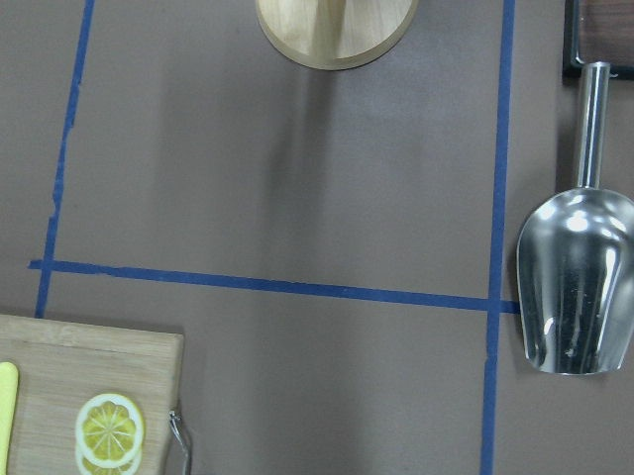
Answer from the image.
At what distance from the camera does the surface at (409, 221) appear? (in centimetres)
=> 39.1 cm
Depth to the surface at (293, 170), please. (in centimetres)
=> 40.7 cm
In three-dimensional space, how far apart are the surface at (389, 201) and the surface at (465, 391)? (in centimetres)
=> 16.8 cm
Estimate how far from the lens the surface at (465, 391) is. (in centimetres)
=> 37.1 cm
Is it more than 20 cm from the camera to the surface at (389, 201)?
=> yes
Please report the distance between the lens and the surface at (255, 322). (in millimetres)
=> 396 mm
